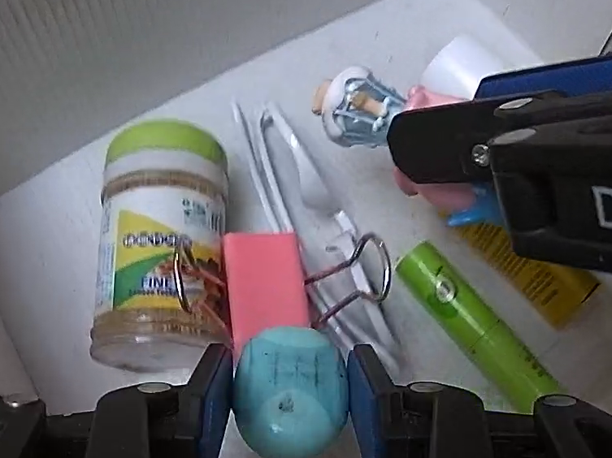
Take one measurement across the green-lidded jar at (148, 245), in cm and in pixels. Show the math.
Actual size ≈ 3.9 cm
Edge pixels: (99, 243), (220, 248)
Size in the image = √((220 − 99)² + (248 − 243)²) = 121 px
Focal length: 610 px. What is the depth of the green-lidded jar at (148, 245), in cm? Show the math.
Distance = focal length × actual size / size in the image = 610 × 3.9 / 121 = 19.7 cm
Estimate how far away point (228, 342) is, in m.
0.19
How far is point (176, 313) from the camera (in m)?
0.18
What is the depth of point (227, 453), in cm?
19.5
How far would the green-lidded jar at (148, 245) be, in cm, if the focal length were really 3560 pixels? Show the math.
Distance = focal length × actual size / size in the image = 3560 × 3.9 / 121 = 114.7 cm
